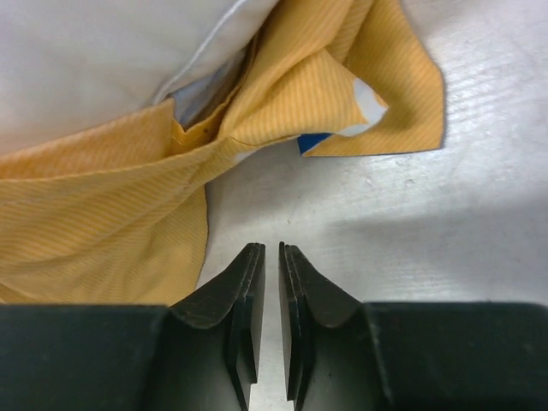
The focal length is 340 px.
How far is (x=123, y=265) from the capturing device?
0.204 metres

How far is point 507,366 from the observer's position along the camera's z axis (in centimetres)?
3.0

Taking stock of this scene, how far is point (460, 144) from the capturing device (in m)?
0.141

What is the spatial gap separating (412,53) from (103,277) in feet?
0.644

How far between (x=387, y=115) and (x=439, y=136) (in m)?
0.024

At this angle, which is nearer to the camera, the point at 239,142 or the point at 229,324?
the point at 229,324

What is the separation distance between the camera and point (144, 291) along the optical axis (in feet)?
0.756

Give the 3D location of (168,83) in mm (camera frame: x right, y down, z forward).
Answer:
(-38, -44, 118)

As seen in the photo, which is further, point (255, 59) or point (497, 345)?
point (255, 59)

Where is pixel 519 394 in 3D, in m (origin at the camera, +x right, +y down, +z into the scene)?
(0.021, 0.016, 0.028)

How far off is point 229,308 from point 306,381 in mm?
24

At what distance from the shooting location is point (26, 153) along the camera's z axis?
109 mm

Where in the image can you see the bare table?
[428, 258]

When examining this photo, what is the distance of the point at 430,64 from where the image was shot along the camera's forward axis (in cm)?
13.4

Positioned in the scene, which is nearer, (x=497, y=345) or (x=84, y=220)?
(x=497, y=345)

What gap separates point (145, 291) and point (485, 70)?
228 millimetres

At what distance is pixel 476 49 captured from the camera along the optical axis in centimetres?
12.9

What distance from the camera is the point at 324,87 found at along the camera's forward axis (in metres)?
0.124
